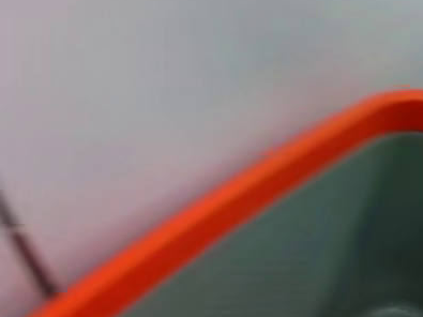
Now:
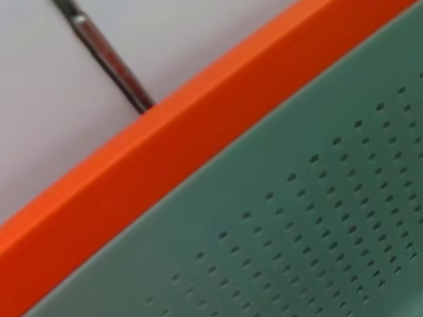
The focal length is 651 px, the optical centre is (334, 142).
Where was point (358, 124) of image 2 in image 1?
[202, 296]
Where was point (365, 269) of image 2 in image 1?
out of view
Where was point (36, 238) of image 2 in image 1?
out of view
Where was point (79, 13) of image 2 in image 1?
[19, 224]
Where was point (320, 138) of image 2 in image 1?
[175, 308]
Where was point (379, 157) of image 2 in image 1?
out of view
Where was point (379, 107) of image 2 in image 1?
[218, 284]
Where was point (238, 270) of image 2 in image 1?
out of view
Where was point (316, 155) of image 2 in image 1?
out of view
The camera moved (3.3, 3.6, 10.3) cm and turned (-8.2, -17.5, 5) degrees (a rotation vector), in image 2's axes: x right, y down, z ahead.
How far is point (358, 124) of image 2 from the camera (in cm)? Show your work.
Match in image 1: (202, 296)
Lens distortion: small
With the camera's turn undone = (202, 296) rotated by (8.2, 17.5, -5) degrees = (413, 200)
Parallax in y = 200 − 124 = 76 px
Pixels from centre = 200 − 142 = 58 px
Depth = (focal length × move down − pixels from centre × move ahead) / parallax = (651 × 3.6 − 58 × 10.3) / 76 = (2343.6 − 597.4) / 76 = 1746.2 / 76 = 23.0 cm
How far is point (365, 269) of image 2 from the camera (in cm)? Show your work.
Match in image 1: out of view, so can't triangulate
Estimated depth ≈ 28.6 cm
